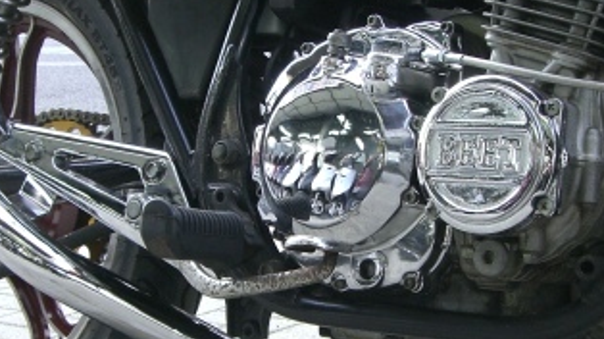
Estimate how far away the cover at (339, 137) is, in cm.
116.4
